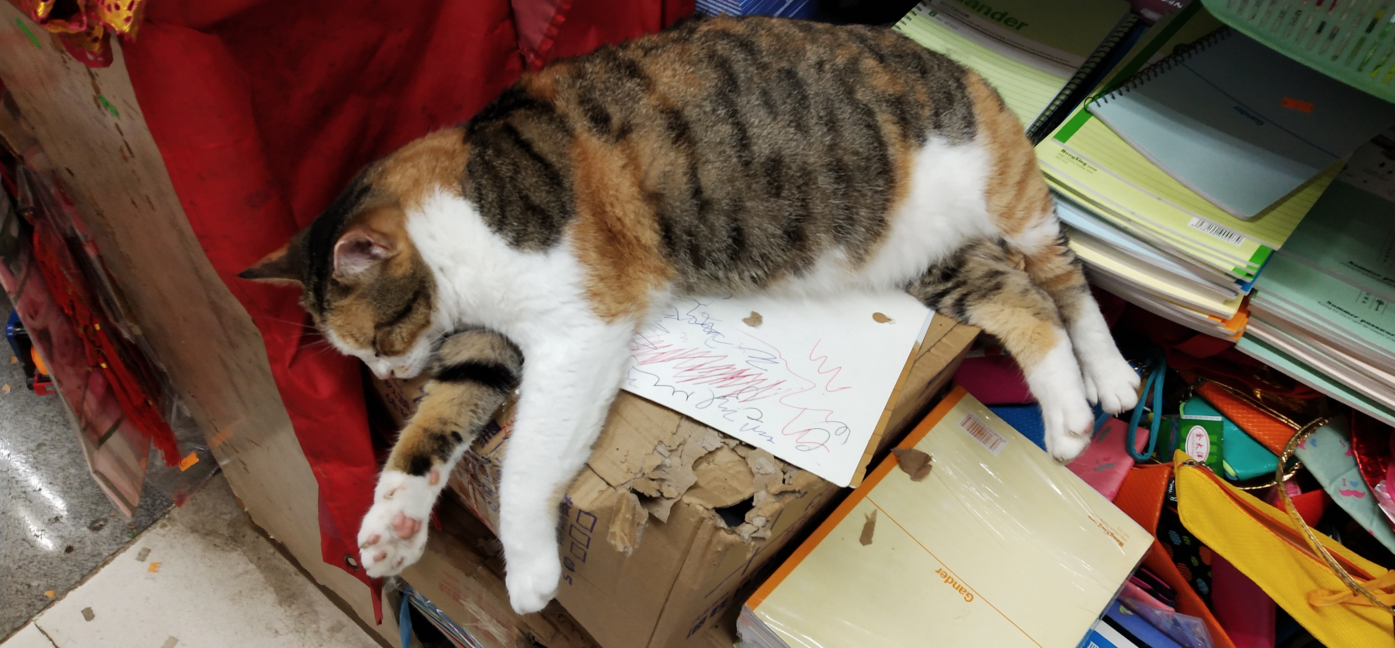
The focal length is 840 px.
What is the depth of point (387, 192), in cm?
47.6
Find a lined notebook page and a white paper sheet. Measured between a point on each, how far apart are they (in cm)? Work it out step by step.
Lined notebook page: pixel (1189, 200), depth ≈ 52.1 cm
White paper sheet: pixel (781, 370), depth ≈ 48.5 cm
Difference across the image ≈ 27.7 cm
Depth difference = 52.1 - 48.5 = 3.6 cm
Straight-line distance = √(difference across the image² + depth difference²) = √(27.7² + 3.6²) = 27.9 cm
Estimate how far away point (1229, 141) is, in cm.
53.0
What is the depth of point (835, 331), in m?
0.510
